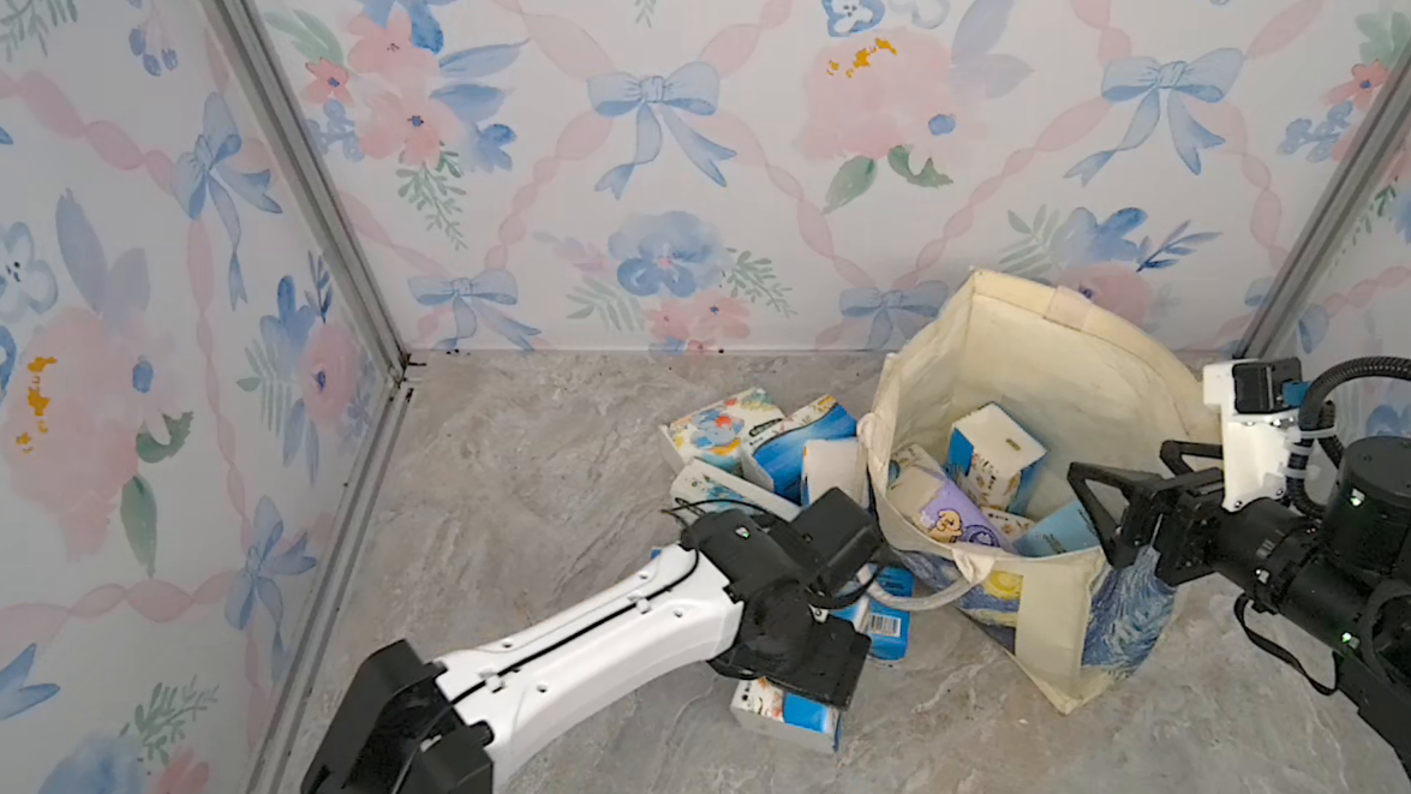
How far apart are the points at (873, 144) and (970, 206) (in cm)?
15.2
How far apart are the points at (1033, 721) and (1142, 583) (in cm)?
18.6
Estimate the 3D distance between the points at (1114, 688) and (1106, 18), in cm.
69.3
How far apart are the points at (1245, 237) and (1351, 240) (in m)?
0.11
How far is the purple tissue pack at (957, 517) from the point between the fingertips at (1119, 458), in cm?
19.6
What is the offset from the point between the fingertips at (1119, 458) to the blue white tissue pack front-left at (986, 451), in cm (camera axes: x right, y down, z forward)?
-2.0, -0.5, 32.4
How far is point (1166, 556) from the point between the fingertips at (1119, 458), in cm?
10.5
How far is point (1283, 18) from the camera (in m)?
0.92
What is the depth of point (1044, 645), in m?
0.84
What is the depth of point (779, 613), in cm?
59.0
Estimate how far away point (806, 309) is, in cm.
121.7
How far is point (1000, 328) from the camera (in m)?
0.93
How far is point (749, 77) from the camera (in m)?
0.97
